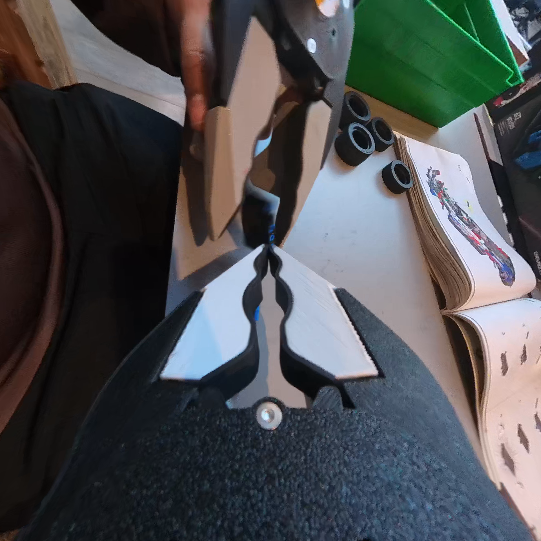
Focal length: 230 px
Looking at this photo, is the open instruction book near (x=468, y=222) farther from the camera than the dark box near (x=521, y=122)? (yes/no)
No.
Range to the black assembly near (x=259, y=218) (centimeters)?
20.5 centimeters.
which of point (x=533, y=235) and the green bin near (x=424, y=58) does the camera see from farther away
Point (x=533, y=235).
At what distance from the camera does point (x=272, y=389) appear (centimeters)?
17.3 centimeters.
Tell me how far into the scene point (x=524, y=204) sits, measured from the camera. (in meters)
0.463 meters.
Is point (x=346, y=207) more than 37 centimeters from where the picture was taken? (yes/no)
No.
